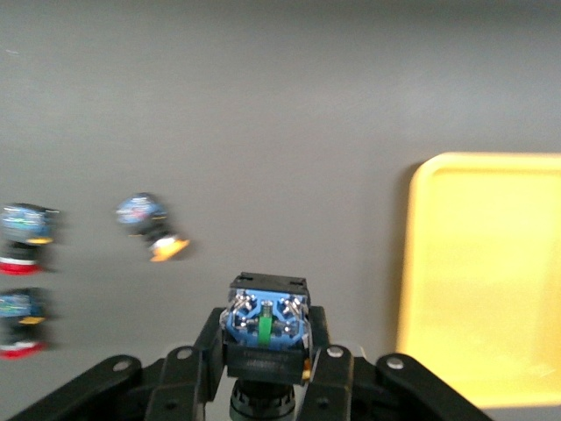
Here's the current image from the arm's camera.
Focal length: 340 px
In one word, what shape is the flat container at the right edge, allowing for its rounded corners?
Rectangular
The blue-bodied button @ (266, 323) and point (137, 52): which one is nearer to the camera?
the blue-bodied button @ (266, 323)
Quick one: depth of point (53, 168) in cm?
approx. 39.1 centimeters
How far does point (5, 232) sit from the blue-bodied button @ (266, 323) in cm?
approx. 38.2 centimeters
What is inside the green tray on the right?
The tray is yellow, and it looks empty.
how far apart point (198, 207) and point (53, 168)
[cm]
approx. 17.3 centimeters
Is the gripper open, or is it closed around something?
It is closed around a small blue and black part.
